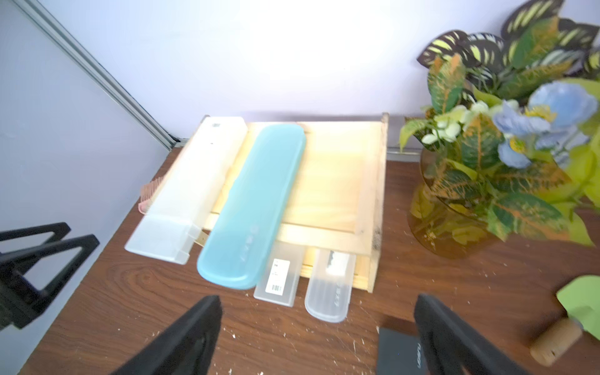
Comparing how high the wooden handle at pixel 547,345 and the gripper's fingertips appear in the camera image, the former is lower.
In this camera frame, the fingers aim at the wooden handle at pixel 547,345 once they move down.
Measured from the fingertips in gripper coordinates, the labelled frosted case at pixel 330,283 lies 3.9 centimeters right, 22.4 centimeters down and 20.5 centimeters forward.
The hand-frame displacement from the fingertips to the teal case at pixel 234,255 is 7.9 centimeters left, 7.3 centimeters down and 10.7 centimeters forward.
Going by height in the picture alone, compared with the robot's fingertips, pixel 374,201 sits higher.
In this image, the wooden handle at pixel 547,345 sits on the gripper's right.
